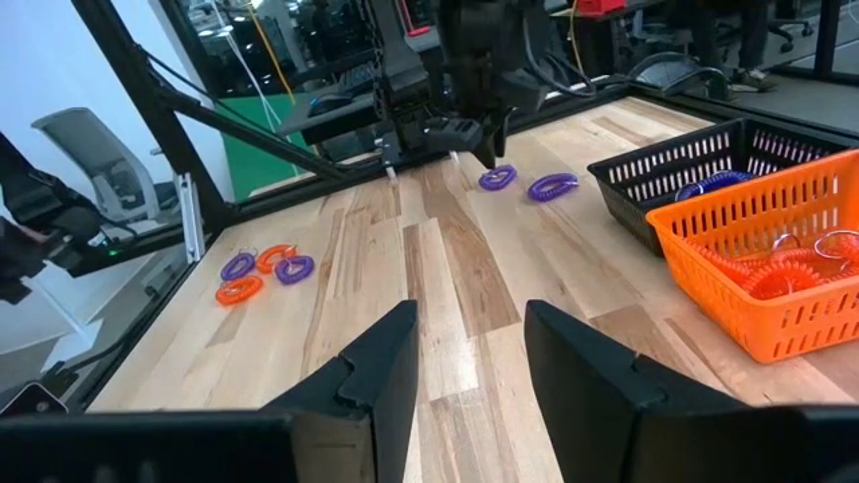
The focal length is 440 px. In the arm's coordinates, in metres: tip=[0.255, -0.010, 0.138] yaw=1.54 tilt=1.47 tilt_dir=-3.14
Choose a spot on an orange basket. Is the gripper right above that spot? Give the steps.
Orange basket: at (800, 201)
Spot straight below the gripper: below the image
Error right in the image ≈ 0.220 m
Error up in the image ≈ 0.198 m
Image right, in the arm's axes = (cos(yaw), sin(yaw)) = (cos(1.54), sin(1.54)) = (0.031, 1.000)
Image up, in the arm's axes = (-sin(yaw), cos(yaw)) = (-1.000, 0.031)
Move = error right · image right + error up · image up = 0.220 · (0.031, 1.000) + 0.198 · (-1.000, 0.031) = (-0.191, 0.226) m
New position = tip + move = (0.255, -0.010) + (-0.191, 0.226) = (0.064, 0.216) m
Distance to move = √((-0.191)² + 0.226²) = 0.296 m
Lined up (within 0.02 m)? 0.296 ≥ 0.02, so no
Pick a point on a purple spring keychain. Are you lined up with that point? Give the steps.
Purple spring keychain: at (553, 185)
Spot straight below the gripper: below the image
Error right in the image ≈ 0.087 m
Error up in the image ≈ 0.396 m
Image right, in the arm's axes = (cos(yaw), sin(yaw)) = (cos(1.54), sin(1.54)) = (0.031, 1.000)
Image up, in the arm's axes = (-sin(yaw), cos(yaw)) = (-1.000, 0.031)
Move = error right · image right + error up · image up = 0.087 · (0.031, 1.000) + 0.396 · (-1.000, 0.031) = (-0.393, 0.099) m
New position = tip + move = (0.255, -0.010) + (-0.393, 0.099) = (-0.138, 0.089) m
Distance to move = √((-0.393)² + 0.099²) = 0.405 m
Lined up (within 0.02 m)? 0.405 ≥ 0.02, so no
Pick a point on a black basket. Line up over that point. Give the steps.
Black basket: at (756, 148)
Spot straight below the gripper: below the image
Error right in the image ≈ 0.251 m
Error up in the image ≈ 0.296 m
Image right, in the arm's axes = (cos(yaw), sin(yaw)) = (cos(1.54), sin(1.54)) = (0.031, 1.000)
Image up, in the arm's axes = (-sin(yaw), cos(yaw)) = (-1.000, 0.031)
Move = error right · image right + error up · image up = 0.251 · (0.031, 1.000) + 0.296 · (-1.000, 0.031) = (-0.288, 0.260) m
New position = tip + move = (0.255, -0.010) + (-0.288, 0.260) = (-0.033, 0.250) m
Distance to move = √((-0.288)² + 0.260²) = 0.388 m
Lined up before the move (within 0.02 m)? 0.388 ≥ 0.02, so no
